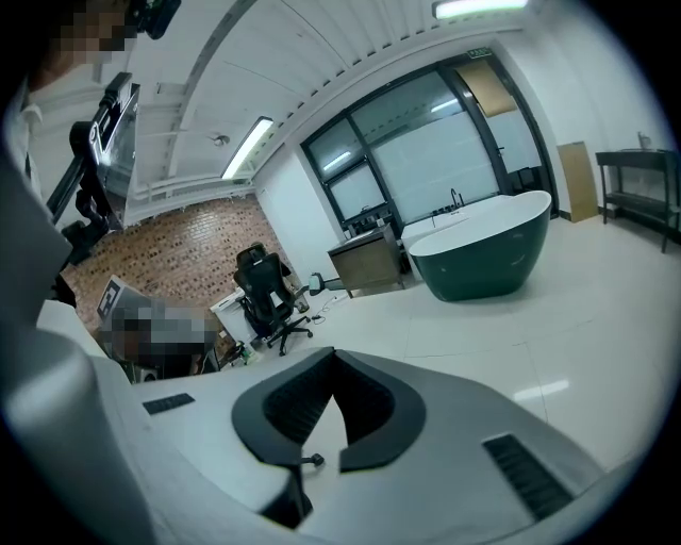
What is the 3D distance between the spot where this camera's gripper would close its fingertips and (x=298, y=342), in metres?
1.88

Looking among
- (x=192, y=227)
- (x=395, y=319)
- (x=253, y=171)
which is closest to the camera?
(x=395, y=319)

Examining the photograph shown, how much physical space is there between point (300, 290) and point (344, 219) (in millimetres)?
1694

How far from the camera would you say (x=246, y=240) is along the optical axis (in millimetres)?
2597

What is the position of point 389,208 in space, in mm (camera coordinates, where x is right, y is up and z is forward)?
(771, 929, 2235)

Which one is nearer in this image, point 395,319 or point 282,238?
point 395,319

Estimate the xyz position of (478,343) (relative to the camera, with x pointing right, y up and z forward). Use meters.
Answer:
(0.876, -0.456, 0.762)

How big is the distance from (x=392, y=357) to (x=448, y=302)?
69.2cm

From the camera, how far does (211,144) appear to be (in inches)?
52.89

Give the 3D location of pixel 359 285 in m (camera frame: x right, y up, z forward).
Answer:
(0.267, -0.195, 2.020)

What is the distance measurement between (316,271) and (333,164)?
1.95m

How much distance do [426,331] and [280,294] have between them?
4.614ft

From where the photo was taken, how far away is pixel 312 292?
3020 millimetres

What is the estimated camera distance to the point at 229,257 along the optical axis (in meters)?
2.29

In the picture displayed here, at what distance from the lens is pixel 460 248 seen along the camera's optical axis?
92.0cm

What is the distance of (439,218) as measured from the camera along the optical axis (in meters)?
1.90

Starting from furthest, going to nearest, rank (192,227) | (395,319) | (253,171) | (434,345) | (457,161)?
(253,171)
(192,227)
(457,161)
(395,319)
(434,345)

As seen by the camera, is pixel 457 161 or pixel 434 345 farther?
pixel 457 161

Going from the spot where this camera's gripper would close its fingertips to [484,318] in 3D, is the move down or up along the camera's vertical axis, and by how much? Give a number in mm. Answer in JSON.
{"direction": "down", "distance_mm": 290}

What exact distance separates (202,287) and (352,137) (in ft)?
10.23

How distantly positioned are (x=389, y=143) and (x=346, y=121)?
778 mm

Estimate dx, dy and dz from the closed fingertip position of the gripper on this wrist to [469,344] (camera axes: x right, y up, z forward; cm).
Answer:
(84.1, -41.6, 68.8)

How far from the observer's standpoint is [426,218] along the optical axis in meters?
2.06

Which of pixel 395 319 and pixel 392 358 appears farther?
pixel 395 319

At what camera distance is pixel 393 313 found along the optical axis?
4.882 ft

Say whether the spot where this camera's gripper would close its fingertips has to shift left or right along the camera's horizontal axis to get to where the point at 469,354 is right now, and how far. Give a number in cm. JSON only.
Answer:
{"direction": "right", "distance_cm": 79.5}

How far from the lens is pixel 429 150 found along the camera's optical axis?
66.27 inches
